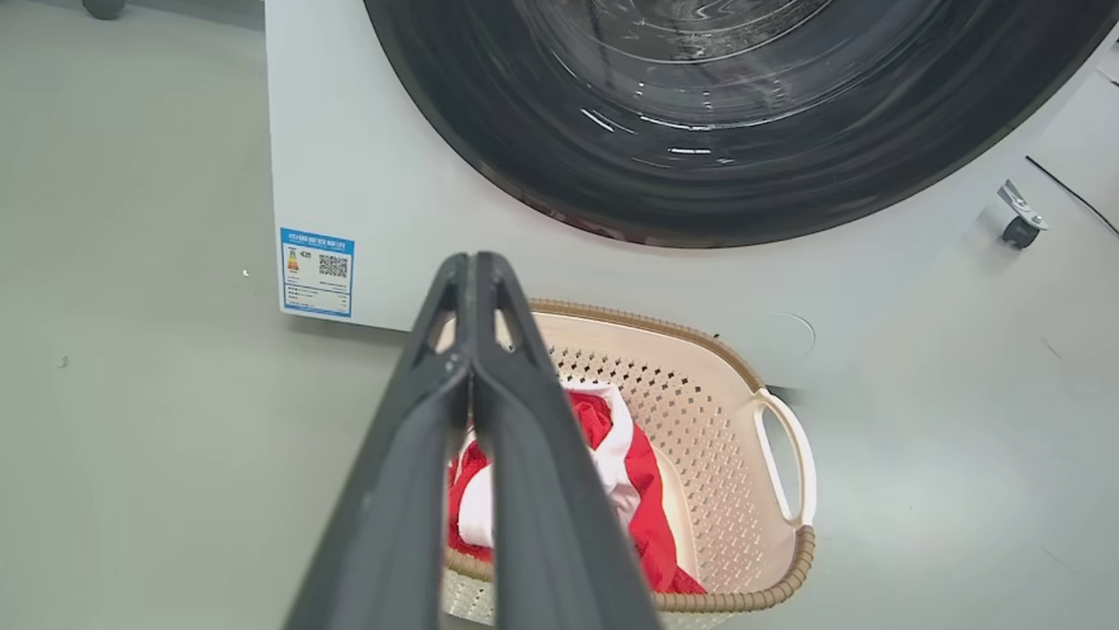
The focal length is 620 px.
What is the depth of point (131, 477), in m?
0.51
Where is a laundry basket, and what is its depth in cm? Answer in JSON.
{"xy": [696, 393], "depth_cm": 55.3}
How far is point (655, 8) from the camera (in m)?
0.46
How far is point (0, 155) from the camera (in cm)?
75.8
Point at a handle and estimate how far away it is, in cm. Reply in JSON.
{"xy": [768, 399], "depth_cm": 49.9}
